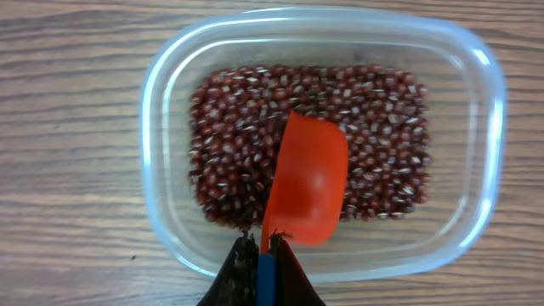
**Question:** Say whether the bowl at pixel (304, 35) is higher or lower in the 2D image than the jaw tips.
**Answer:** higher

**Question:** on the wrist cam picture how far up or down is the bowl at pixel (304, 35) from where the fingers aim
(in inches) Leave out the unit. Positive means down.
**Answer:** -2.6

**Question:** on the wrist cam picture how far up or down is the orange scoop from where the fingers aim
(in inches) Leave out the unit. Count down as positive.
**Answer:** -0.1

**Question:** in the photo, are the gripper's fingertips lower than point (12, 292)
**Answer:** no

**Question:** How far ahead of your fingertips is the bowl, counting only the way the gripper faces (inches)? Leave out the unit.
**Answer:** 4.9

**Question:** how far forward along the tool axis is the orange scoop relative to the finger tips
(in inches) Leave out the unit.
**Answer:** 1.3

